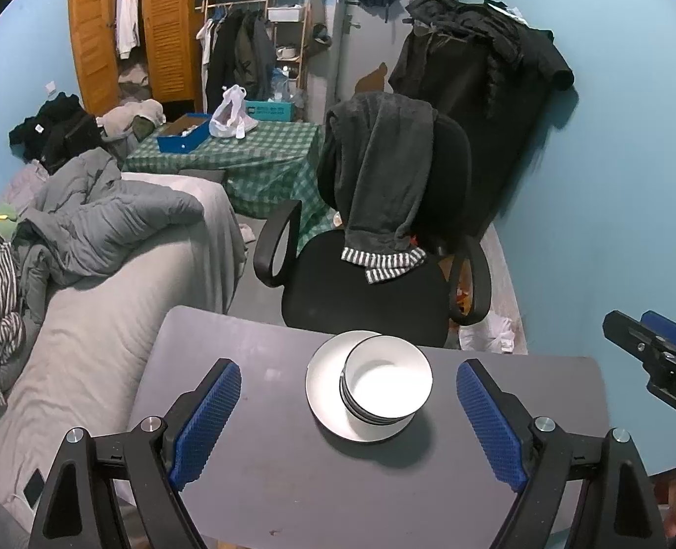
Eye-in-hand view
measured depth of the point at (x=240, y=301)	1351 mm
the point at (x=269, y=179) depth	1515 mm
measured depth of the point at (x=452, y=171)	785 mm
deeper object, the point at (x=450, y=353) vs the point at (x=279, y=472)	the point at (x=450, y=353)
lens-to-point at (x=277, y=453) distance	393 mm
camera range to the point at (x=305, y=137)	1569 mm
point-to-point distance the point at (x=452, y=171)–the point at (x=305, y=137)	1048 mm
